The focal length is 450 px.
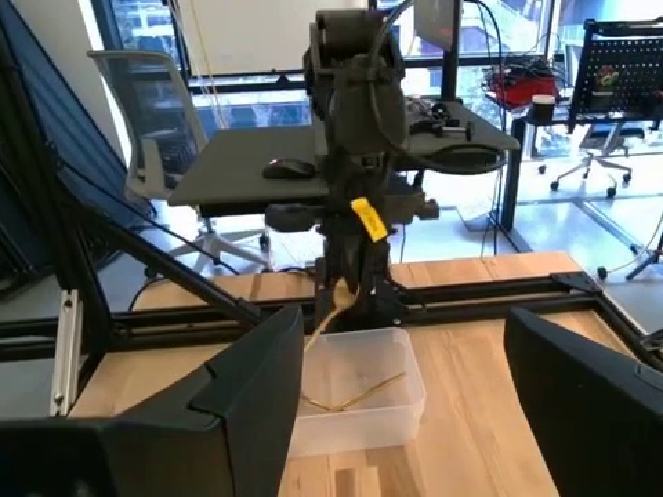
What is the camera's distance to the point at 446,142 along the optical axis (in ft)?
3.244

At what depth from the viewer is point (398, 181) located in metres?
0.434

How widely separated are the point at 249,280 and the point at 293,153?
514mm

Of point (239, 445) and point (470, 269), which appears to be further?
point (470, 269)

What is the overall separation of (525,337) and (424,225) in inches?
109.87

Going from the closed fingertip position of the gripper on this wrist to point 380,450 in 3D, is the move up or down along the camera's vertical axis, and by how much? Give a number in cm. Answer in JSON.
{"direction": "down", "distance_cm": 19.9}

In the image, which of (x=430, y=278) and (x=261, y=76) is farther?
(x=261, y=76)

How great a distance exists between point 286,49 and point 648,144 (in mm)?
2825

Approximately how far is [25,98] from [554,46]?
11.642 feet

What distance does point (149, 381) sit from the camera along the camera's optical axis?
1.974 feet

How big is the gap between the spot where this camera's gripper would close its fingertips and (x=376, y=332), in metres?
0.462

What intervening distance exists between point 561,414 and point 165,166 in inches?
90.94

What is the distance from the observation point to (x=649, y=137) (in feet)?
10.626

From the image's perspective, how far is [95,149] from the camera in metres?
2.937

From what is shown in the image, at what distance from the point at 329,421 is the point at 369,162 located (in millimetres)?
257

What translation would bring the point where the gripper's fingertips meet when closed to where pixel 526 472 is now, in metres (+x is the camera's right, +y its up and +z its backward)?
(0.178, -0.210, -0.328)

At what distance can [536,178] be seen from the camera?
3380mm

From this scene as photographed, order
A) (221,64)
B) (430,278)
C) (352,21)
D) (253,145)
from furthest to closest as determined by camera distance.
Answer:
(221,64) → (253,145) → (430,278) → (352,21)

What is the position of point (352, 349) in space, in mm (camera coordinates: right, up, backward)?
(29, -129, -572)

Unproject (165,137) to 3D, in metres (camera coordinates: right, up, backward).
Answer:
(-0.786, 0.531, -2.206)

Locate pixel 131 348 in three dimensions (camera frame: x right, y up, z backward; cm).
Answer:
(-28.0, -14.1, -65.8)

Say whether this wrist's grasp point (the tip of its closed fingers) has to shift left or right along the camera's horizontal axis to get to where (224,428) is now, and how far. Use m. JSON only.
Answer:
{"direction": "left", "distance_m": 0.035}

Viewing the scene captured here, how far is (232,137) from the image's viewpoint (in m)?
1.408

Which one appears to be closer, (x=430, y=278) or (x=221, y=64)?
(x=430, y=278)

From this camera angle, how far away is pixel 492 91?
262.2 cm

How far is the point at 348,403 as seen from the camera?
1.750 feet

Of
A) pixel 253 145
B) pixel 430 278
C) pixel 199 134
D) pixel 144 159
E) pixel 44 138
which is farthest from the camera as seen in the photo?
pixel 144 159
